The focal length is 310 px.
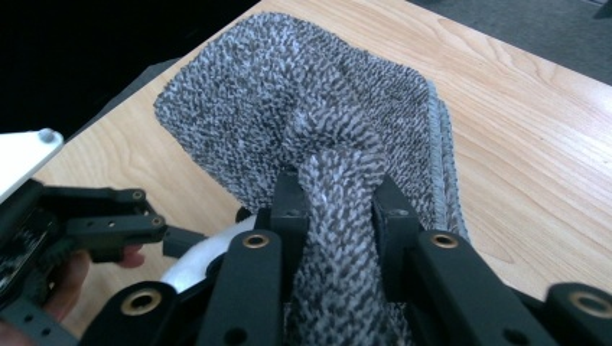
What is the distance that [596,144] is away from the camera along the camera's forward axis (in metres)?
0.248

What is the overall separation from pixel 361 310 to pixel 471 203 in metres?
0.215

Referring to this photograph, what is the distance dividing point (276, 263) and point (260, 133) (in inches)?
1.77

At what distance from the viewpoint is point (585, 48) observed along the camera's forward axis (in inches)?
41.56

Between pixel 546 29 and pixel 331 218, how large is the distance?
1453 millimetres

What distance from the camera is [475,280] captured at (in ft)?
0.190

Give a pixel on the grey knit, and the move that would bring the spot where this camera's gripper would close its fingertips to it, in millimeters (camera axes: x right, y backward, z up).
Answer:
[337, 195], offset (-1, 34, 1)

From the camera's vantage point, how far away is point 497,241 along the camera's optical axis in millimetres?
228

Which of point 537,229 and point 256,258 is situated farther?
point 537,229

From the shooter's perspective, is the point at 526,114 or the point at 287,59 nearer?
the point at 287,59

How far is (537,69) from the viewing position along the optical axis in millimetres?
290

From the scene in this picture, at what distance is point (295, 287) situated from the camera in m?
0.072

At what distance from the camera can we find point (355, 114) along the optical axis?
0.086m

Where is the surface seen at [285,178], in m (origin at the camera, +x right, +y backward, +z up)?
(-0.006, -0.092, -0.002)

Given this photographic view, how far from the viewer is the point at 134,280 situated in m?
0.265

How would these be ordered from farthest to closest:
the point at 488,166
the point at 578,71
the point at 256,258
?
the point at 578,71 > the point at 488,166 > the point at 256,258

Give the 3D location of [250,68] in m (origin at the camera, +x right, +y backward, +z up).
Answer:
(-0.016, -0.094, 0.031)
